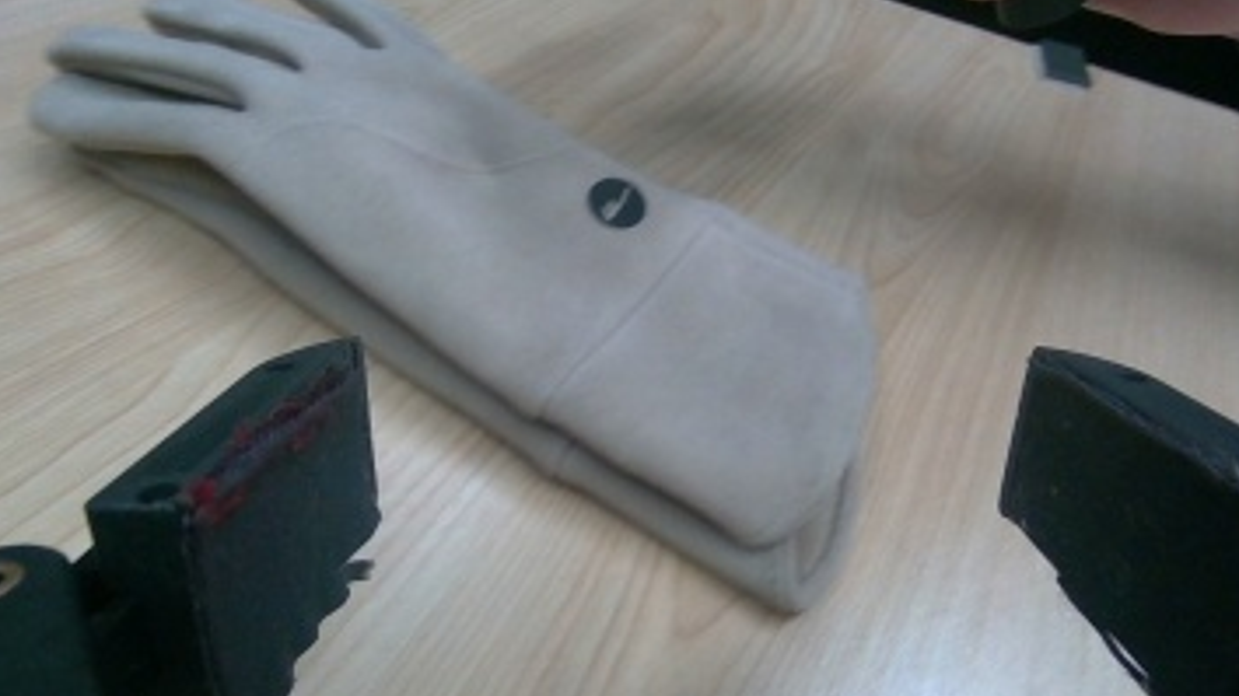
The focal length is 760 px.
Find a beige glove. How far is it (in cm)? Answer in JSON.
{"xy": [659, 341], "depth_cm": 17.3}
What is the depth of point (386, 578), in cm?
14.7
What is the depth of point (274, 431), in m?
0.071
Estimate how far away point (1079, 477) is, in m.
0.085
